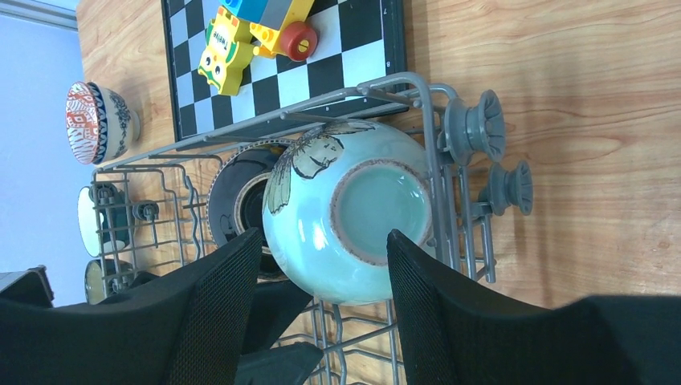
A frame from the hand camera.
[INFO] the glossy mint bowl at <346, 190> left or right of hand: Right
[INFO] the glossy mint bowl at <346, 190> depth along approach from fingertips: 0.03 m
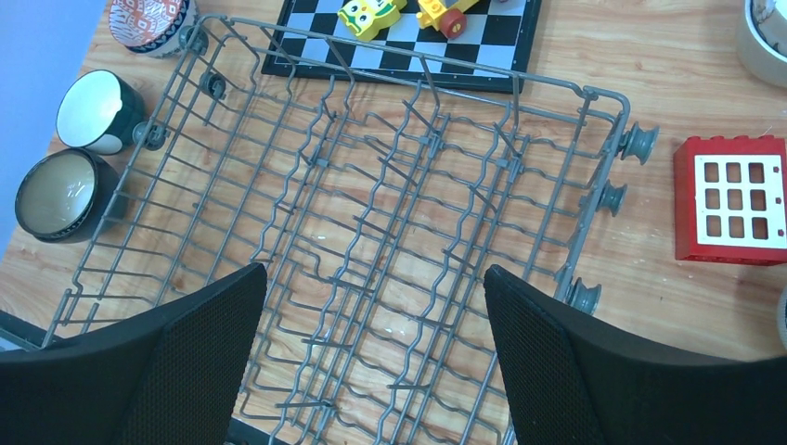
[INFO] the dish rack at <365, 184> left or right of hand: Left
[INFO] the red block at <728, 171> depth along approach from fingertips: 0.15 m
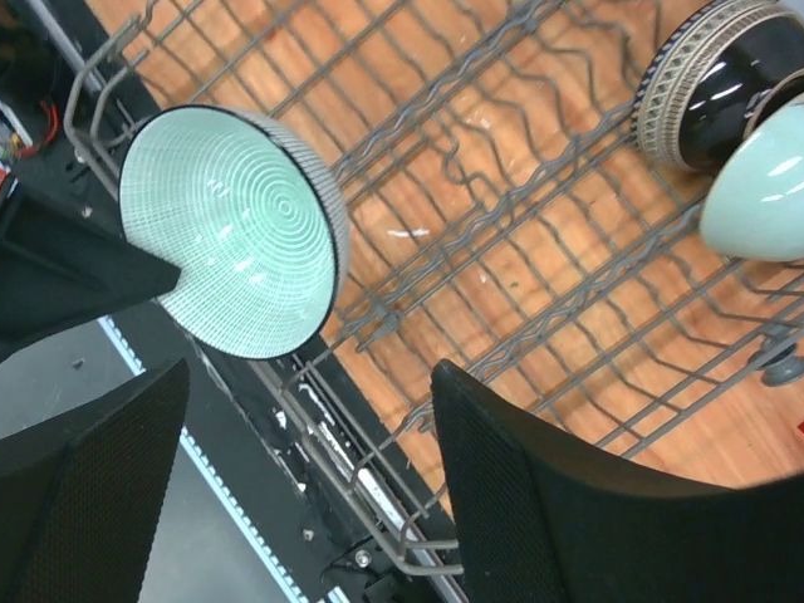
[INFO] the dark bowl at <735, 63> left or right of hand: Right
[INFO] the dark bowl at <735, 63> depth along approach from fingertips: 0.23 m
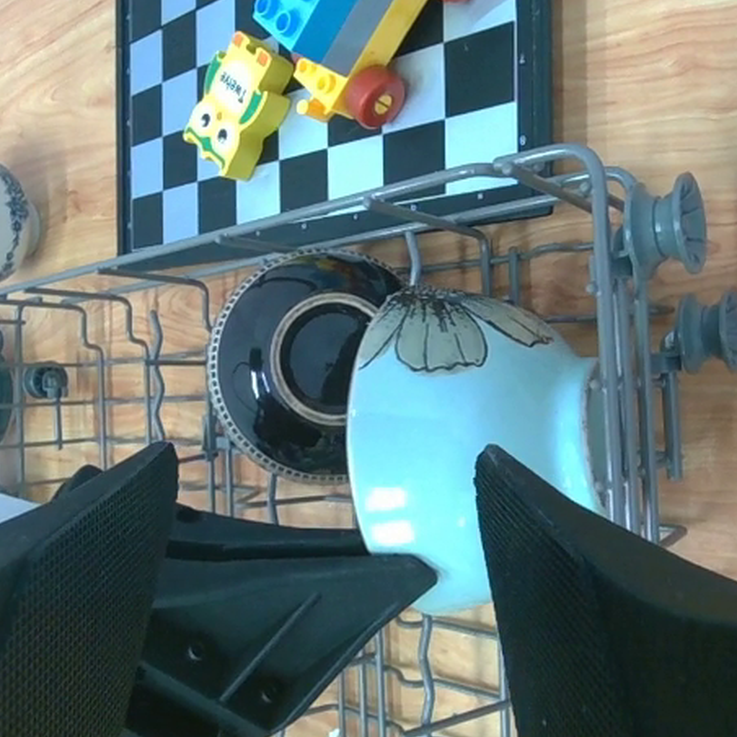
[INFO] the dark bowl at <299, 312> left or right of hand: Left
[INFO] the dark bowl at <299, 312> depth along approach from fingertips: 0.12 m
